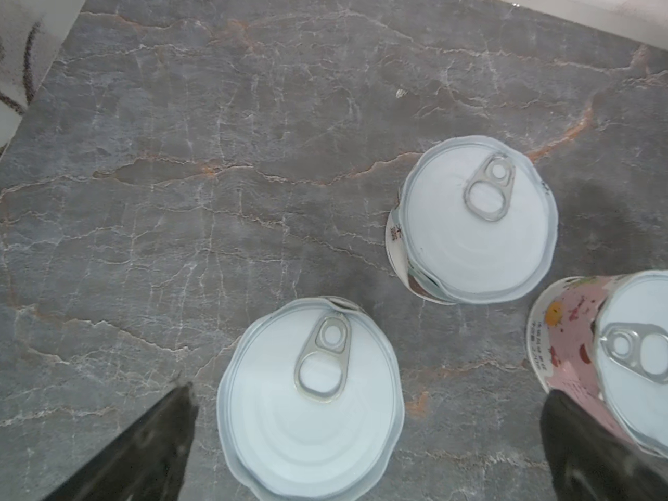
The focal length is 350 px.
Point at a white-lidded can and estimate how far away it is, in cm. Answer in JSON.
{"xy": [471, 224], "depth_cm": 16.3}
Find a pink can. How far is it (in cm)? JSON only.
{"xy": [641, 343], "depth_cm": 15.5}
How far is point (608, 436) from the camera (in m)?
0.072
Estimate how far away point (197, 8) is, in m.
0.248
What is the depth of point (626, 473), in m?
0.063
